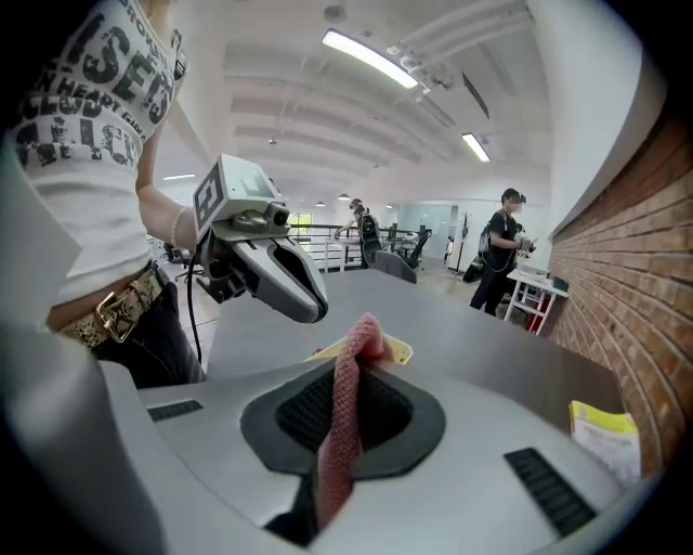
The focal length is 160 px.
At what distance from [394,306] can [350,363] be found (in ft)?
1.614

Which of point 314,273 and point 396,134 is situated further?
point 396,134

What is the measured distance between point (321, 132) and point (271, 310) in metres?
4.392

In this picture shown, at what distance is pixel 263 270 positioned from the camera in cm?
12.7

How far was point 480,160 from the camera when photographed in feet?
10.589

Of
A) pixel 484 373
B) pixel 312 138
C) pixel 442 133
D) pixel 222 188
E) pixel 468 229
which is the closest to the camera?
pixel 222 188

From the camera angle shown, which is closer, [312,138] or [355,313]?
[355,313]

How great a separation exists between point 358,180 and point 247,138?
363.6 centimetres

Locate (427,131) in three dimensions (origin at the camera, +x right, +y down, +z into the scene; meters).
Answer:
(1.743, -3.269, 2.779)

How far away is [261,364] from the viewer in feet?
0.867

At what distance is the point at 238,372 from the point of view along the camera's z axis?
235 mm

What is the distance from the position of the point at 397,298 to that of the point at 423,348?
0.924 ft

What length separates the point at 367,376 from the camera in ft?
0.276

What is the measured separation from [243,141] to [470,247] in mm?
6635

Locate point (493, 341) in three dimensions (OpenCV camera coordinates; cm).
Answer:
(39.1, 18.2, 34.3)

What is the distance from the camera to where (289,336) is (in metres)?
0.356

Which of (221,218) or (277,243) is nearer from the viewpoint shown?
(221,218)

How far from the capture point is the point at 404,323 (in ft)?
1.461

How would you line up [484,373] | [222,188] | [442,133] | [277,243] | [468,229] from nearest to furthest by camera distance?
[222,188], [277,243], [484,373], [442,133], [468,229]

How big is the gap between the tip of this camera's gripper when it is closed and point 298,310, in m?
0.053

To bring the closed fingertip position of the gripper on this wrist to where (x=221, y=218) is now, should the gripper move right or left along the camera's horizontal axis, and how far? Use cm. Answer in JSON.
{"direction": "left", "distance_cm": 11.8}

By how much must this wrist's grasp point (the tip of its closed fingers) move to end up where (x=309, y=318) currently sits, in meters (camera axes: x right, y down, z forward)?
(-0.029, -0.015, 0.032)

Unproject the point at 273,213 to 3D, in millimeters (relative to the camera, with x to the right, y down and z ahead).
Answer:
(-87, -71, 168)

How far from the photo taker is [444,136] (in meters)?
2.796

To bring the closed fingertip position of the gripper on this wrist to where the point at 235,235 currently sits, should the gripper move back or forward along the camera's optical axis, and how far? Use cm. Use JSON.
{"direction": "forward", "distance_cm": 2.4}

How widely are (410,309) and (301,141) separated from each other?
4.628m

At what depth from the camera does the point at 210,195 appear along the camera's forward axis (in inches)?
5.10
